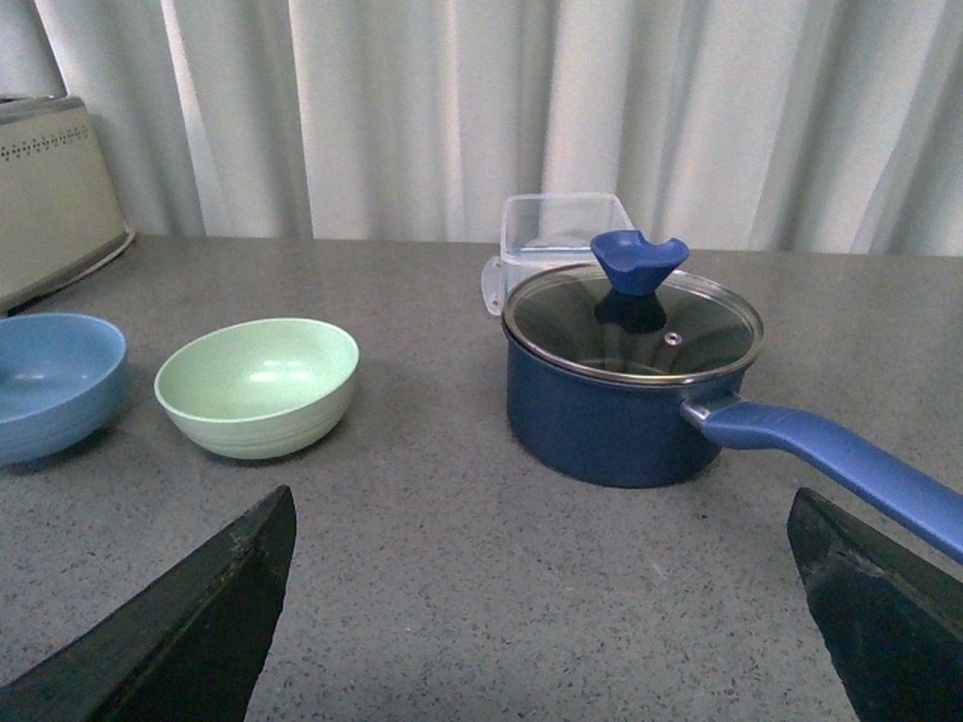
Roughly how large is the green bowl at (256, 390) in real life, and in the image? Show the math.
Physical span ≈ 12.6 cm
Opposite edges: (155, 388), (352, 388)
Span in the image = 352 - 155 = 197 px
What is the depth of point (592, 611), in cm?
30.6
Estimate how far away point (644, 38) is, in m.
0.655
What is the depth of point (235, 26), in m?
0.655
